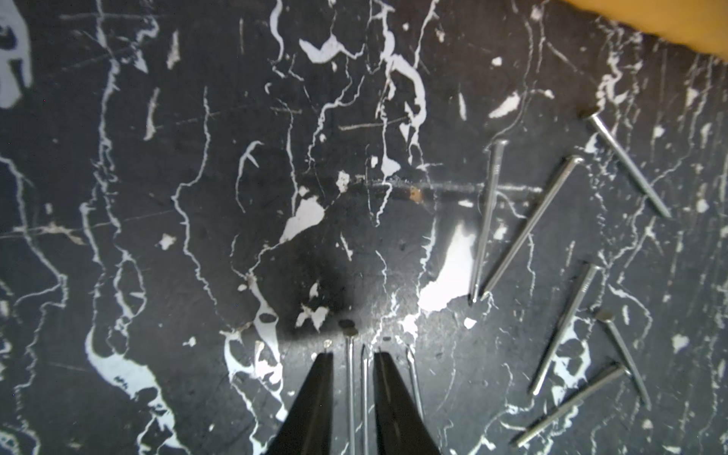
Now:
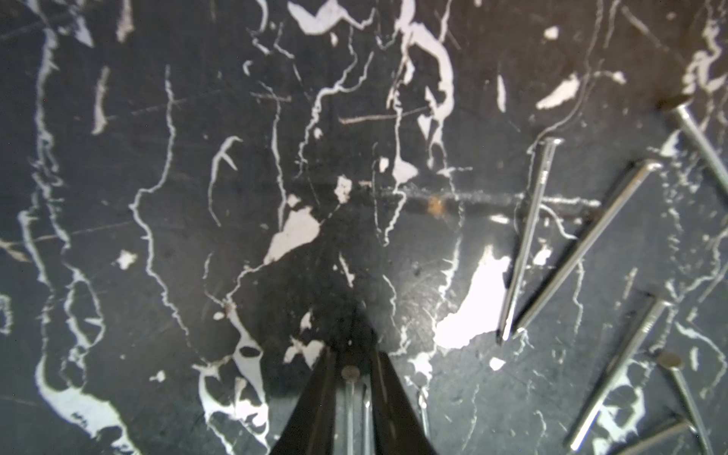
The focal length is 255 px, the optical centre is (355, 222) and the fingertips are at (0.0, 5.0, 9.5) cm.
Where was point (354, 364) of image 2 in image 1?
[353, 326]
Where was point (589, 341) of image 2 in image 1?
[542, 302]
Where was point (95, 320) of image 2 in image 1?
[139, 293]
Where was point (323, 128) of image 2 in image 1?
[326, 134]
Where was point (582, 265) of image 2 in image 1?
[531, 240]
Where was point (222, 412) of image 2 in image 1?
[244, 372]
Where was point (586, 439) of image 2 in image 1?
[545, 386]
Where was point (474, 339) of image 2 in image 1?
[451, 302]
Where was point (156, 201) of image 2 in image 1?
[193, 193]
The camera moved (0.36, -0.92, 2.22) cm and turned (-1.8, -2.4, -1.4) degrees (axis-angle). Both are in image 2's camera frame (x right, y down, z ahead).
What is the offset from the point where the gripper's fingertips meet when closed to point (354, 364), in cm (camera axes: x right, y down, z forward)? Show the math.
Match in image 1: (353, 326)
Lens distortion: small
Without the rotation = (353, 326) rotated by (1.8, 2.4, 1.4) degrees = (361, 317)
Disparity in y = 317 - 364 = -47 px
Pixels from centre = 317 - 222 = 95 px
Depth = (focal length * move down - pixels from centre * move ahead) / disparity = (255 * (-0.92) - 95 * 2.22) / (-47) = (-234.6 - 210.9) / (-47) = -445.5 / (-47) = 9.5 cm
Right of the camera: about -0.1 cm
Down from the camera: about 5.0 cm
Offset = (right, down, depth) - fingertips = (-0.1, 5.0, 9.5) - (0.0, 5.0, 9.5) = (-0.1, 0.0, 0.0) cm
Between the fingers? yes
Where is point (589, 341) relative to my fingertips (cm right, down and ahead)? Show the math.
Match in image 1: (542, 302)
Lens distortion: small
Without the rotation = (542, 302) rotated by (1.8, 2.4, 1.4) degrees = (555, 300)
Disparity in y = 300 - 341 = -41 px
Pixels from centre = 300 - 222 = 78 px
Depth = (focal length * move down - pixels from centre * move ahead) / disparity = (255 * (-0.92) - 78 * 2.22) / (-41) = (-234.6 - 173.16) / (-41) = -407.76 / (-41) = 9.9 cm
Right of the camera: about 9.2 cm
Down from the camera: about 4.4 cm
Offset = (right, down, depth) - fingertips = (9.2, 4.4, 9.9) - (0.0, 5.0, 9.5) = (9.2, -0.6, 0.4) cm
Between the fingers? no
